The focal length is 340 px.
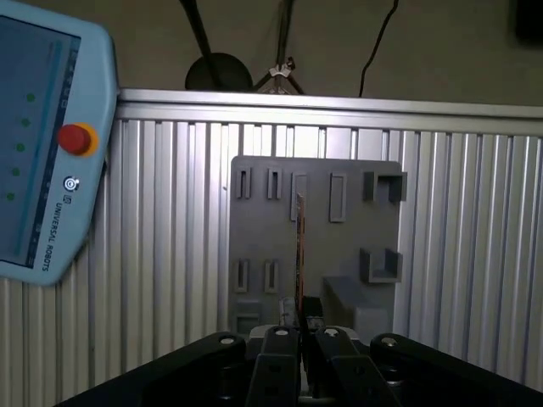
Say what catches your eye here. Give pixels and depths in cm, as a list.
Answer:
- grey fixture tray (355, 228): 41.0 cm

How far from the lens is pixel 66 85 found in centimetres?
35.7

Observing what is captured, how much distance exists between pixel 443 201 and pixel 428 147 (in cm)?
7.1

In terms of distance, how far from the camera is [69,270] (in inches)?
16.02

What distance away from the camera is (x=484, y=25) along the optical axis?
48.67 inches

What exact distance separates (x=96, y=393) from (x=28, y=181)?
38.0 cm

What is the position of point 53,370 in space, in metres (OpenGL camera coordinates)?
(-0.273, -0.205, -0.415)

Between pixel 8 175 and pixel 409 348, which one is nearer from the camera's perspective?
pixel 409 348

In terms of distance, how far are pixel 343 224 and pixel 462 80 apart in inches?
45.62

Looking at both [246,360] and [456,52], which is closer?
[246,360]

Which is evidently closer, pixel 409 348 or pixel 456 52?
pixel 409 348

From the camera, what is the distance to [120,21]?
121.5 centimetres

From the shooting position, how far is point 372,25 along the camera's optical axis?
1218 mm

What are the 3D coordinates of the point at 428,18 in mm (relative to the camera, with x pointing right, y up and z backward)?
(578, 700, -1229)

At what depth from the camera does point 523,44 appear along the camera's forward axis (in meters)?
1.242

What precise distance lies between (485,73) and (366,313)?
134.7 centimetres

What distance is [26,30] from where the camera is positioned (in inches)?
13.89

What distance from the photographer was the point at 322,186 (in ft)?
1.327
